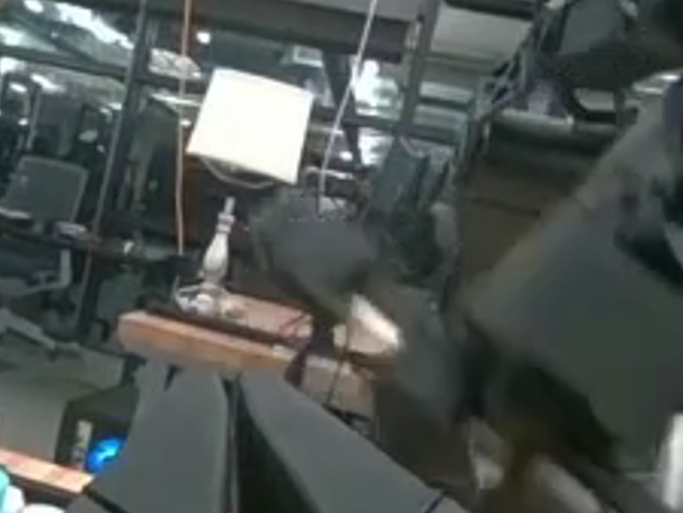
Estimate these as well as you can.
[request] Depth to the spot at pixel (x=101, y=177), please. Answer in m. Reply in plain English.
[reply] It's about 4.37 metres away.
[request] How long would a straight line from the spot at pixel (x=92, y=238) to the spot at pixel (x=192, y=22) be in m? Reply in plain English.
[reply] It comes to 1.07 metres.
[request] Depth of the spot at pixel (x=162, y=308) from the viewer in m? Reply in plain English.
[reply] It's roughly 2.20 metres from the lens.
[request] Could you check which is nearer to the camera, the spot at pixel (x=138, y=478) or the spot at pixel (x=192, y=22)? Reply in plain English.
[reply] That would be the spot at pixel (x=138, y=478).
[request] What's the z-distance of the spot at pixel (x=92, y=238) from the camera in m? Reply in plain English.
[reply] About 4.38 metres from the camera.
